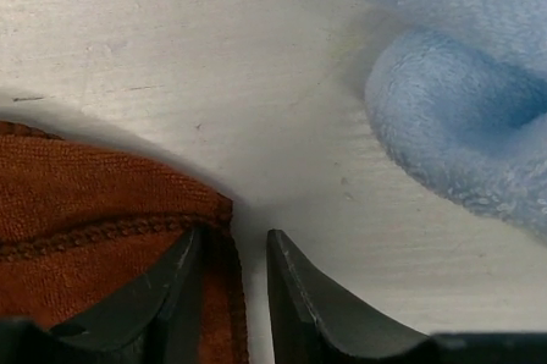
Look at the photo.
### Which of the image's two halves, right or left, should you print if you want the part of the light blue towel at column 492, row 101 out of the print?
Left.

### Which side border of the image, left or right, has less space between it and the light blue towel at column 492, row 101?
Right.

